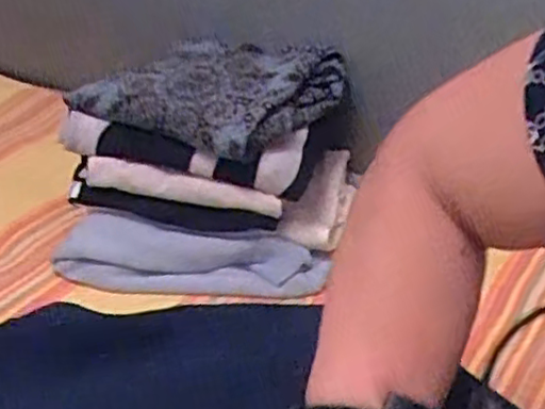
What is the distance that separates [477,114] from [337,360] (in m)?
0.129

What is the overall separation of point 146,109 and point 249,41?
127mm

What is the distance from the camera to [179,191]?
674 millimetres

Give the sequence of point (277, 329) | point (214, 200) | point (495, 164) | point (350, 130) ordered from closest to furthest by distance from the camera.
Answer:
point (495, 164) → point (277, 329) → point (214, 200) → point (350, 130)

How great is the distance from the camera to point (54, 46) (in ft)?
2.658

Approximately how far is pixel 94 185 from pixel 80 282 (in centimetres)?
9.4

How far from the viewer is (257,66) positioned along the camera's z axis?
0.708 metres

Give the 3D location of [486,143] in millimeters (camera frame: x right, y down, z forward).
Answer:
(95, -27, 327)

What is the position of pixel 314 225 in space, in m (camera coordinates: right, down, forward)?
(0.041, 0.020, 0.711)

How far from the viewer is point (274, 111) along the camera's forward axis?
2.149 feet

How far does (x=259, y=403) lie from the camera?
465 millimetres

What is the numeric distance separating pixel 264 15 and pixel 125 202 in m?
0.218

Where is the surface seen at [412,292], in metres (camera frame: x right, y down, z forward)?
(0.064, 0.040, 0.336)

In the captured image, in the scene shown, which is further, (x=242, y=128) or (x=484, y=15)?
(x=484, y=15)

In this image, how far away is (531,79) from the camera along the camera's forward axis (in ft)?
0.960

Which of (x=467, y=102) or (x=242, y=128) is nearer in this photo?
(x=467, y=102)

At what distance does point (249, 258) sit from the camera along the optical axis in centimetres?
68.7

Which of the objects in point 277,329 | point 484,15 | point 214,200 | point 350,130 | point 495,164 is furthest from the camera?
point 484,15

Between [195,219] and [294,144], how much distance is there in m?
0.116

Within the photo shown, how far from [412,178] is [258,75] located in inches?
15.42

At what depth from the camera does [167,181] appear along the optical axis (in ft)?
2.209

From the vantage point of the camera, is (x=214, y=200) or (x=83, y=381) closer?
(x=83, y=381)

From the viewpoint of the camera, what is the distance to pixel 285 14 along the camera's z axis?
69.6 centimetres
